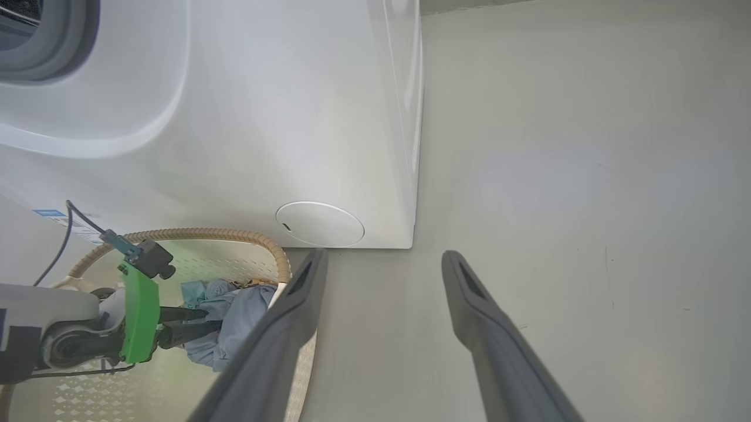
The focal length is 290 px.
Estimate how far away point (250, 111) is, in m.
0.207
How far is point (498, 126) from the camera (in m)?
0.483
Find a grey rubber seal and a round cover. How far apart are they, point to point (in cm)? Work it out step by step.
Grey rubber seal: at (65, 41), depth ≈ 19.0 cm
Round cover: at (320, 224), depth ≈ 33.0 cm
Gap in the image plane ≈ 21.1 cm
Depth gap = 33.0 - 19.0 = 14.0 cm
Distance = √(gap in the image plane² + depth gap²) = √(21.1² + 14.0²) = 25.3 cm
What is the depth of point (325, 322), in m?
0.345
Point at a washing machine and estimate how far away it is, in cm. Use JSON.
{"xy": [264, 118], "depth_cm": 21.1}
